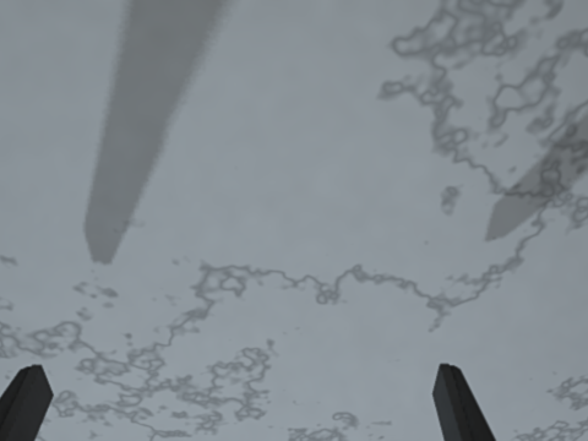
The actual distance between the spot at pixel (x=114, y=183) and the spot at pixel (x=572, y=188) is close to 4 in.
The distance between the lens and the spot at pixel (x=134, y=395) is 6 in.
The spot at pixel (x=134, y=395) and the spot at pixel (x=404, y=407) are 3 in apart.
